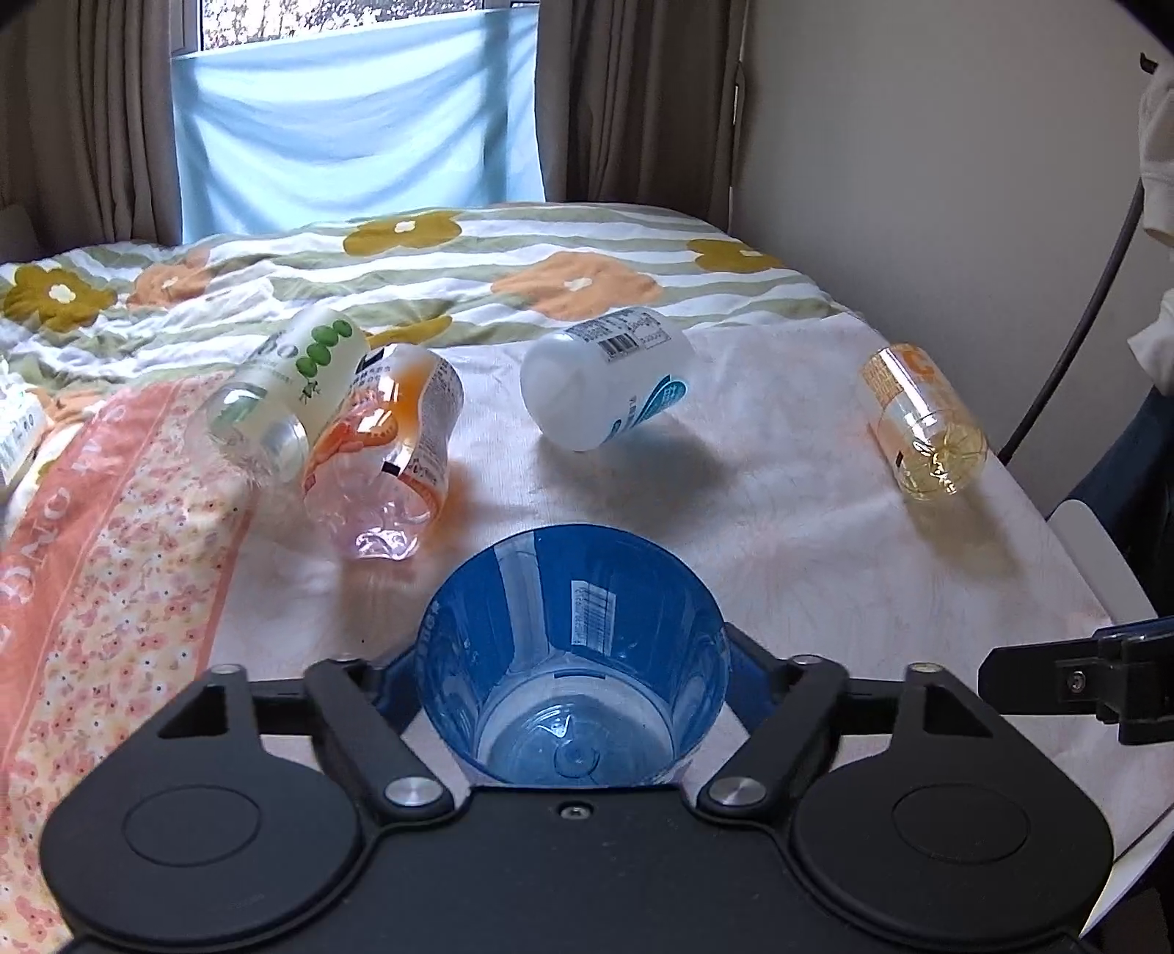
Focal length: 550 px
Suppose the image is rotated 180 degrees. Which of the barcode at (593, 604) or the bottle at (596, 379) would end up nearer the bottom edge?

the bottle

If a point cloud filter discards everything nearer than a cutoff distance, which of the bottle at (596, 379) or the blue cup could survive while the other is cut?

the bottle

Using a depth slice that isolates whichever of the bottle at (596, 379) and the barcode is nearer, would the slice contain the barcode?

yes

